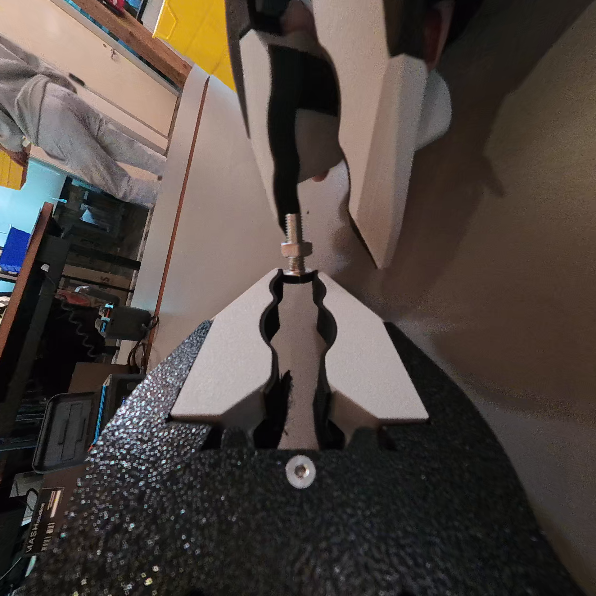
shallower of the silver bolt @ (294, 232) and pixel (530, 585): pixel (530, 585)
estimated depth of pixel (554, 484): 7.5 cm
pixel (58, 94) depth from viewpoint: 137.4 cm
